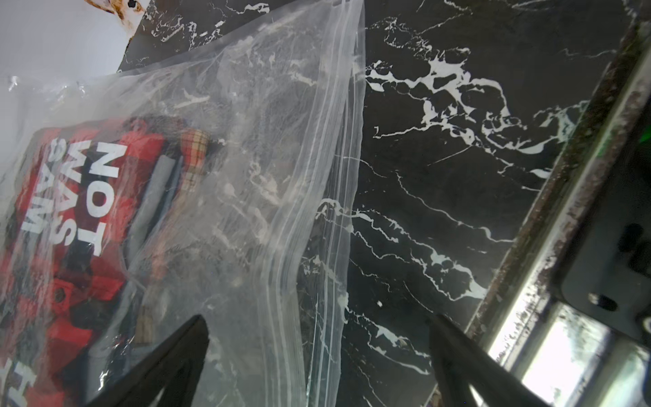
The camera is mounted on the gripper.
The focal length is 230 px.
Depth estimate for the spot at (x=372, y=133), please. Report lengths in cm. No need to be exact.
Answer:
I'd estimate 20 cm.
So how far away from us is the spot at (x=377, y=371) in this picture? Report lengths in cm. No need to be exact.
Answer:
Close to 17 cm.
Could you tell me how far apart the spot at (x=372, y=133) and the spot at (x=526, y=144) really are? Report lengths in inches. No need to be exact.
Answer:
Roughly 4 in in a straight line.
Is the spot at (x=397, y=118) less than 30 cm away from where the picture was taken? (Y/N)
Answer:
Y
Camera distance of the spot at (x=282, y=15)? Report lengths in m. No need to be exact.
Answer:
0.28 m.
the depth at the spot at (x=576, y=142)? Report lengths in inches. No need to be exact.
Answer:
The camera is 6 in from the spot at (x=576, y=142).
